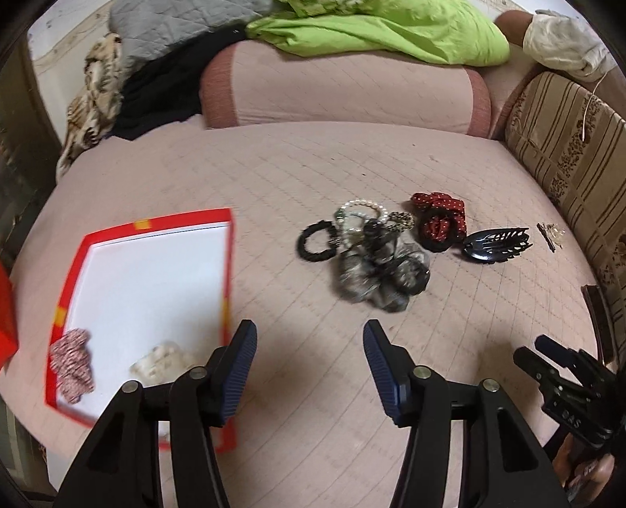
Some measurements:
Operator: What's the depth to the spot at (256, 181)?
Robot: approx. 35.5cm
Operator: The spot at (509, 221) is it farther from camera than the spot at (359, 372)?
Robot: yep
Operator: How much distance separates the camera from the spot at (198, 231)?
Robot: approx. 28.7cm
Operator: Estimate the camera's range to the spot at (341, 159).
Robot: approx. 38.9cm
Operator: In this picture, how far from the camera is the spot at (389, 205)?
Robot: approx. 32.8cm
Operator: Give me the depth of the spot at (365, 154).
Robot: approx. 40.5cm
